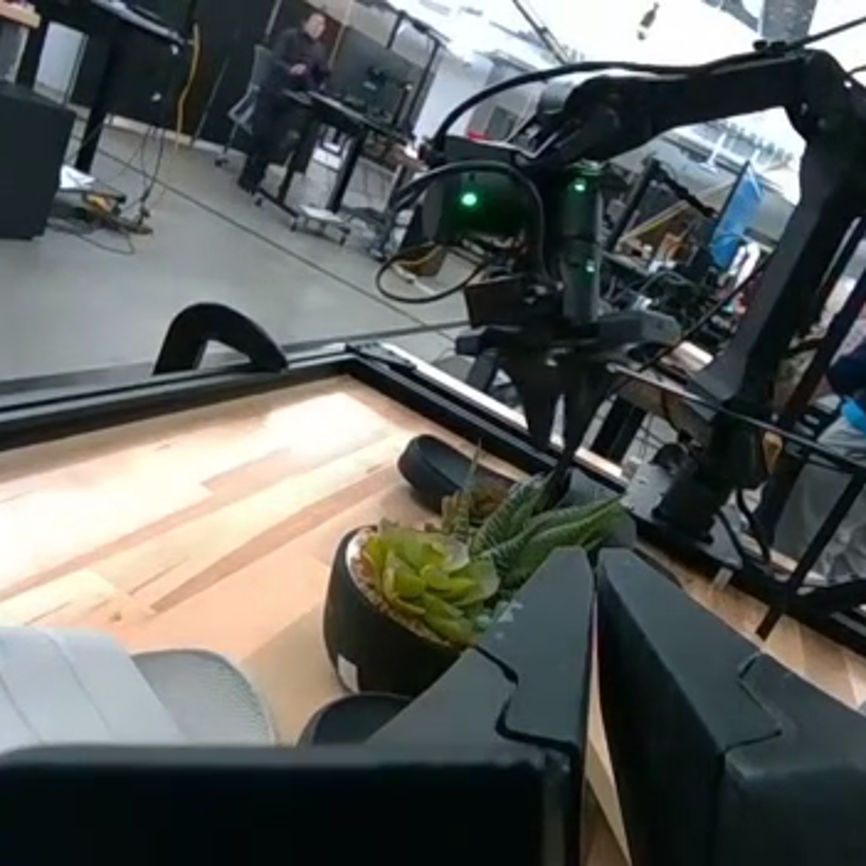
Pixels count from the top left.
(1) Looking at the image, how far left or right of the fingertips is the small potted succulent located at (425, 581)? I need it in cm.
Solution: Left 6 centimeters
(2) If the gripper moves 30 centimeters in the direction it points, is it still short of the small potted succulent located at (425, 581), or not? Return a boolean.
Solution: False
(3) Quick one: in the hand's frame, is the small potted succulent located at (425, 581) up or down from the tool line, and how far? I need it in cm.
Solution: Down 12 centimeters
